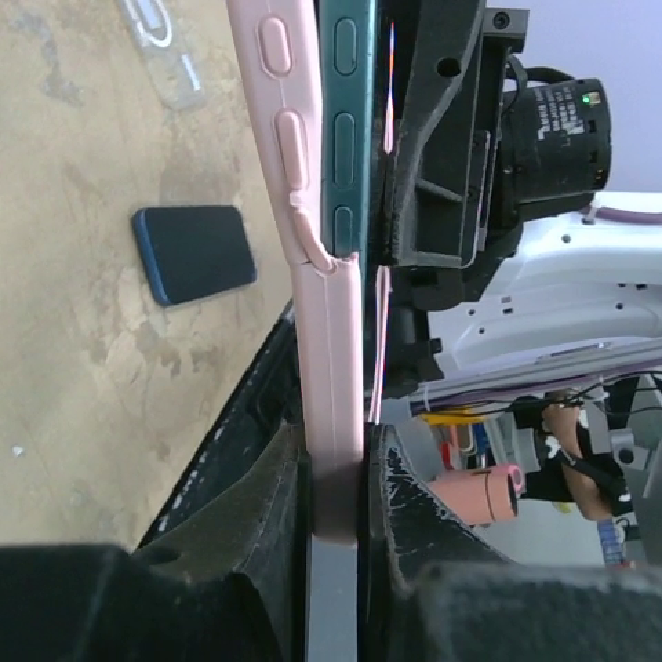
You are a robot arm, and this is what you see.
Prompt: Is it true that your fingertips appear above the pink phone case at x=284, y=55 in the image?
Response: No.

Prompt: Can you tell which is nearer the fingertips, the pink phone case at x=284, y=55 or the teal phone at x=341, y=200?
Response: The teal phone.

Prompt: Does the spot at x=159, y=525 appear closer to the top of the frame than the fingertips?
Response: No.

